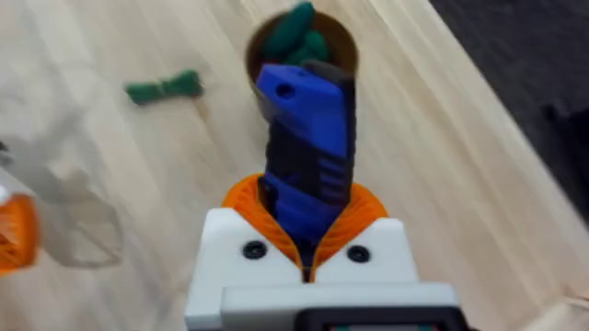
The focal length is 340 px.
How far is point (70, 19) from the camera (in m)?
0.494
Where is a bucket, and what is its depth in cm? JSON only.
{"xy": [299, 37], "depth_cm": 41.8}
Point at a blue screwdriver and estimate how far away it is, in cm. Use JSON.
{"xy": [308, 138], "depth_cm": 14.8}
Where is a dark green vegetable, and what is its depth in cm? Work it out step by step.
Location: (165, 89)
Edge pixels: (127, 93), (200, 82)
Span in the image = √((200 - 127)² + (93 - 82)²) = 74 px
Physical span ≈ 9.6 cm
Distance = focal length × physical span / span in the image = 340 × 9.6 / 74 = 44.1 cm
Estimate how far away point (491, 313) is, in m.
0.460
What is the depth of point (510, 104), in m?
1.559
